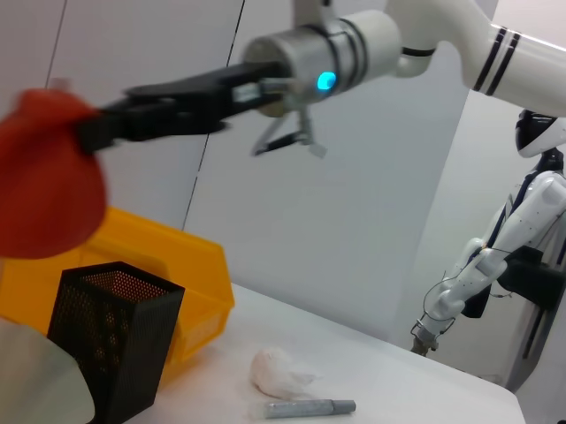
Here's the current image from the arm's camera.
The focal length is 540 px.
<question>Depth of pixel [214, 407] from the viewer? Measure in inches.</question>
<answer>19.9 in</answer>
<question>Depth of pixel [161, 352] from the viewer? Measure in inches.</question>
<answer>18.0 in</answer>
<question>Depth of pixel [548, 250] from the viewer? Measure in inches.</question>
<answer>79.9 in</answer>
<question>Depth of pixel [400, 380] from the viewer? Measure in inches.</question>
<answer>27.9 in</answer>
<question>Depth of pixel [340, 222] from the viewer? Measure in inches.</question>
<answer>35.8 in</answer>
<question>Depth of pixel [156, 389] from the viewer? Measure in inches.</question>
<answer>18.6 in</answer>
